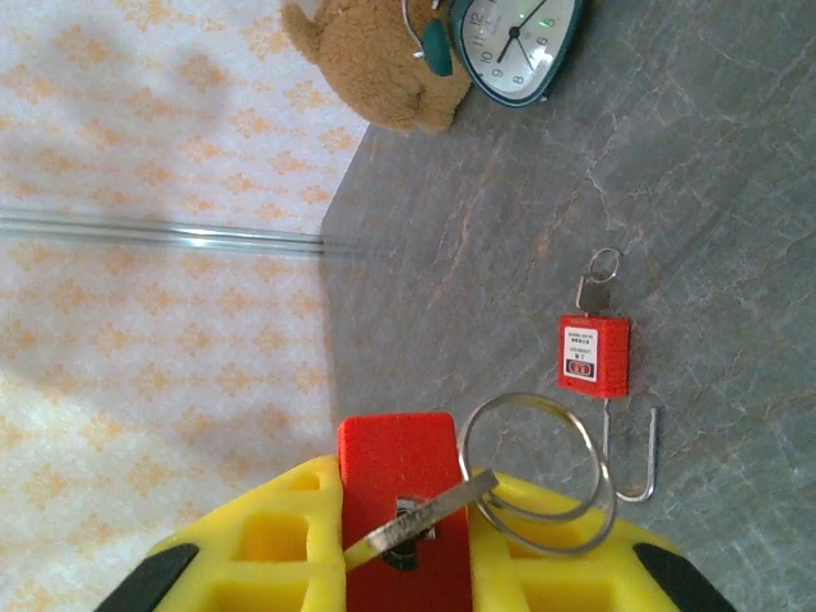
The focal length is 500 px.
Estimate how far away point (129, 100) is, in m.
0.62
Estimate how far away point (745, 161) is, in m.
0.23
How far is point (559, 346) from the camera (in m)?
0.31
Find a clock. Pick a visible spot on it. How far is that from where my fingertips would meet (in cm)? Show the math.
Where the fingertips would meet: pixel (415, 489), depth: about 9.3 cm
Clock: pixel (511, 43), depth: about 32.5 cm
Ahead = object depth - fingertip depth = 32.5 - 9.3 = 23.2 cm
Right of the fingertips: about 6.4 cm
Down from the fingertips: about -20.4 cm
Straight-line distance = sqrt(ahead^2 + right^2 + down^2) = sqrt(23.2^2 + 6.4^2 + (-20.4)^2) = 31.5 cm
